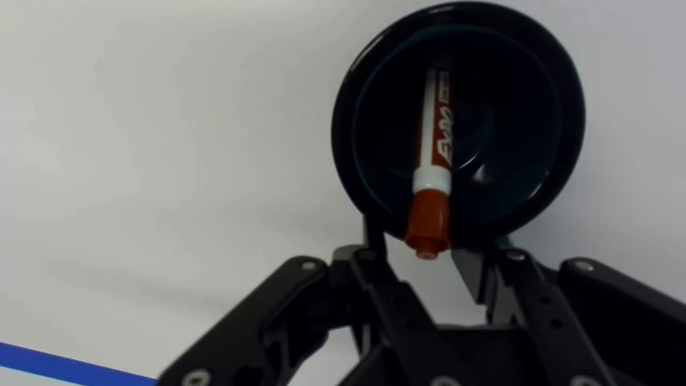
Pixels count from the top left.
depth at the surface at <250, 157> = 26.0 cm
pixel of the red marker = <435, 140>
